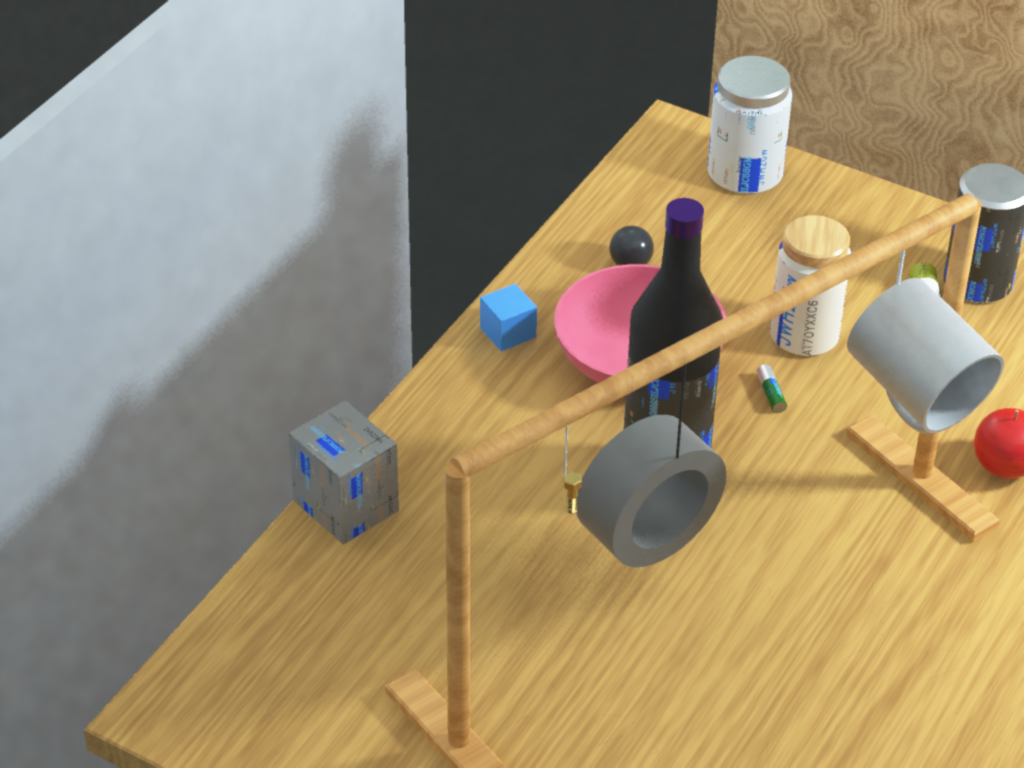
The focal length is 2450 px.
The distance between the lens and the can at (993, 230) is 2.24 m.
From where the picture was taken, the ball at (631, 246) is about 2.31 m away.
Relative to the camera, pixel (434, 529) sits at a depth of 2.09 m.
The segment joining the can at (993, 230) and the ball at (631, 246) has a length of 0.33 m.
Between the block at (508, 317) and pixel (485, 237), the one lying at greater depth is pixel (485, 237).
